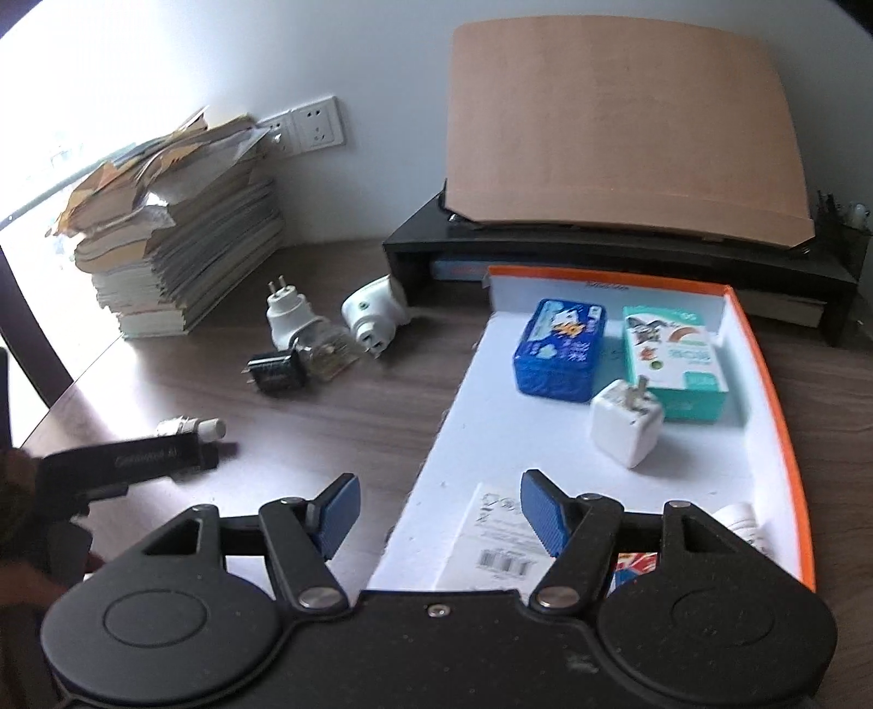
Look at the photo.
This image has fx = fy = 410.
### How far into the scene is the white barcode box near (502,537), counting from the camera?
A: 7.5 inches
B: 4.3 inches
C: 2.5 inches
A

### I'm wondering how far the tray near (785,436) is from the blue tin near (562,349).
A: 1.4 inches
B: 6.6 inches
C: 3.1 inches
B

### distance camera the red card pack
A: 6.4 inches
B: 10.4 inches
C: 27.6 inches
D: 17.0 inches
A

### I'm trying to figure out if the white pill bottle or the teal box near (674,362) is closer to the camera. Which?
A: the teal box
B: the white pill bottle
B

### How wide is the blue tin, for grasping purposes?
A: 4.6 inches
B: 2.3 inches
B

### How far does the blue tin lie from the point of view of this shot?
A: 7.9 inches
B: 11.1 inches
B

